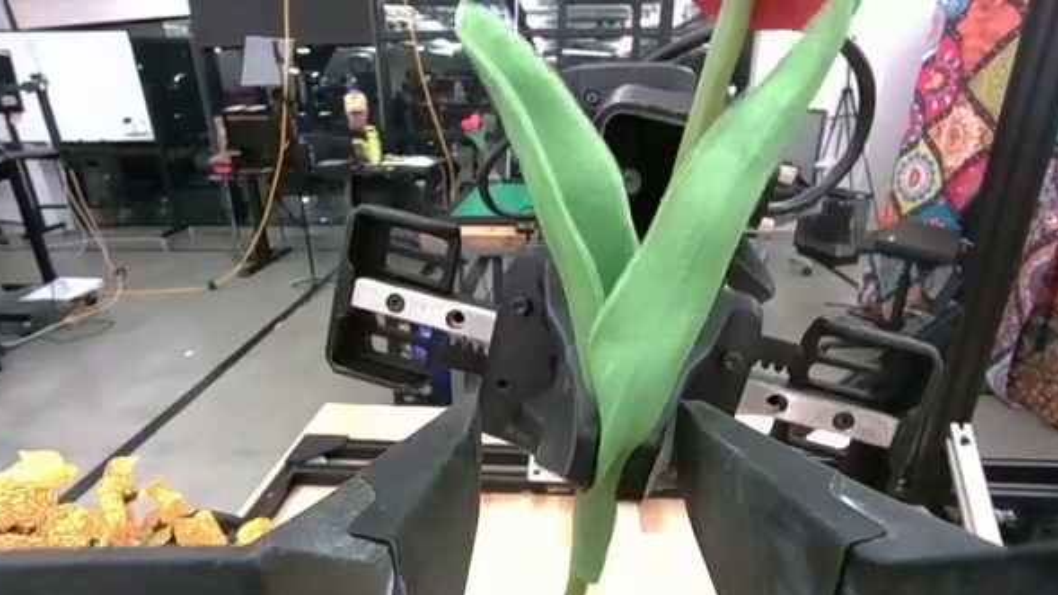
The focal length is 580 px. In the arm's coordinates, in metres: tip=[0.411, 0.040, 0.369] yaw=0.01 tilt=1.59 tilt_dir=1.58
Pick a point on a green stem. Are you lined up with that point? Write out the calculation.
Green stem: pixel (728, 36)
Where the gripper would land if lowered vertically: (578, 430)
Offset right in the picture ≈ 0.023 m
Offset up in the picture ≈ 0.006 m
Picture right, in the arm's axes = (cos(yaw), sin(yaw)) = (cos(0.01), sin(0.01)) = (1.000, 0.010)
Picture up, in the arm's axes = (-sin(yaw), cos(yaw)) = (-0.010, 1.000)
Move = offset right × picture right + offset up × picture up = 0.023 × (1.000, 0.010) + 0.006 × (-0.010, 1.000) = (0.023, 0.006) m
Target = tip + move = (0.411, 0.040) + (0.023, 0.006) = (0.434, 0.046) m
Length of the move = √(0.023² + 0.006²) = 0.024 m
Lined up (within 0.02 m)? 0.024 ≥ 0.02, so no
